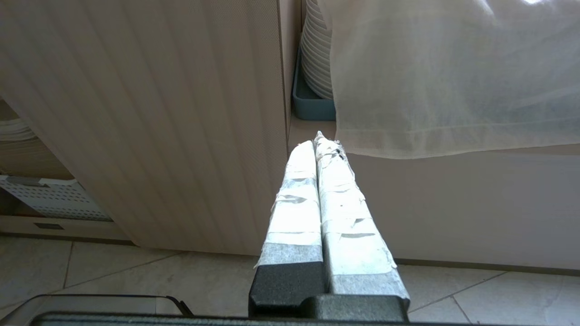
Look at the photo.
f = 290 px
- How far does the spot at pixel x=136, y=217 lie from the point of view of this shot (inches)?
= 25.1
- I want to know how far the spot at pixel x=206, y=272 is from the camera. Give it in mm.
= 746
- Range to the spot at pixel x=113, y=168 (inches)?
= 20.3
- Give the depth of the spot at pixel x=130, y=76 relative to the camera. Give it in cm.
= 36.7
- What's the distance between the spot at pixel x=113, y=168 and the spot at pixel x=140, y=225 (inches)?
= 7.8
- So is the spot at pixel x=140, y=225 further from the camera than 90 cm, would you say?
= No.
